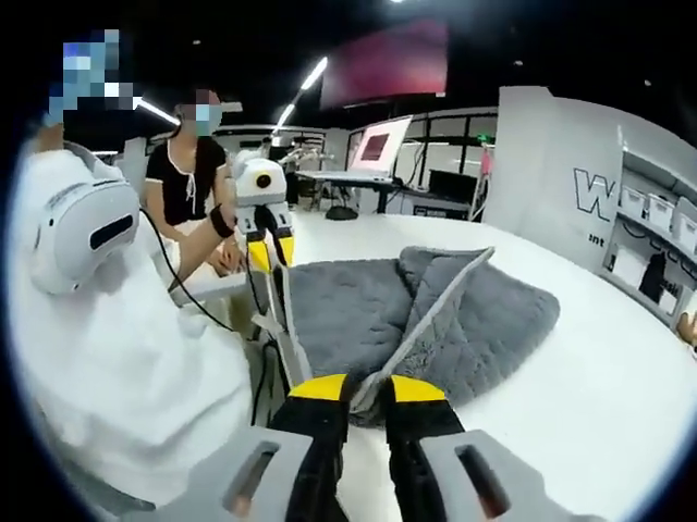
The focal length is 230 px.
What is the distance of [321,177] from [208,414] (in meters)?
0.601

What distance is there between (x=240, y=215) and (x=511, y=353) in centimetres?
39.1

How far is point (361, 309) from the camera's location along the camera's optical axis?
0.215m

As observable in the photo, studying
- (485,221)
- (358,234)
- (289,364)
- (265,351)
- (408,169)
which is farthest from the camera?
(408,169)

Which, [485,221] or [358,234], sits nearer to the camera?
[358,234]

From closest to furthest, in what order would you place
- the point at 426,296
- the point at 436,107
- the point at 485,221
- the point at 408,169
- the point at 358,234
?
the point at 426,296, the point at 358,234, the point at 485,221, the point at 436,107, the point at 408,169

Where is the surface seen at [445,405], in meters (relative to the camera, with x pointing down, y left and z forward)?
(0.053, -0.034, 0.076)

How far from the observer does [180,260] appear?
0.346 m

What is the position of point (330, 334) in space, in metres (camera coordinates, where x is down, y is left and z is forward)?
(0.049, 0.024, 0.176)

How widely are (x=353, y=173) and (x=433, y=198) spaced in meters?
1.920

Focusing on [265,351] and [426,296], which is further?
[265,351]

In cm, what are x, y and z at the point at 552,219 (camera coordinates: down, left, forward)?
(-59.0, -212.3, 185.4)

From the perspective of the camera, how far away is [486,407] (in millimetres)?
133

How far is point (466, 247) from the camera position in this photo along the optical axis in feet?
1.835

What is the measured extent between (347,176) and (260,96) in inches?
189.79

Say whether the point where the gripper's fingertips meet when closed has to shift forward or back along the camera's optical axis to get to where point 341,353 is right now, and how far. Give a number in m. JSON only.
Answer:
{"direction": "forward", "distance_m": 0.029}

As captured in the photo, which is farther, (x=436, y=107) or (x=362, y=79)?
(x=436, y=107)

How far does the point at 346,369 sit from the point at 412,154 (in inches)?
207.91

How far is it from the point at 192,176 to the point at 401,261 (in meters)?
0.858

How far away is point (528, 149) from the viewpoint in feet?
6.172

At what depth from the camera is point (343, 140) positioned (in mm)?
5564

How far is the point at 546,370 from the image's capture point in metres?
0.165

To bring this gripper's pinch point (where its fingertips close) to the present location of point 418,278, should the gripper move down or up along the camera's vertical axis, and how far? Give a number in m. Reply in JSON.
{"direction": "up", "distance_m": 0.047}

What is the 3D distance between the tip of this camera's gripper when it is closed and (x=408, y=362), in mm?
21

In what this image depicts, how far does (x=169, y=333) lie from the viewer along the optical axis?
176 millimetres

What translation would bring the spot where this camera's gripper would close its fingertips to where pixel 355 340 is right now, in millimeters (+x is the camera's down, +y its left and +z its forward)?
(-3, 16, 44)

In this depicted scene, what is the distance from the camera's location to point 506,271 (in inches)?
17.01
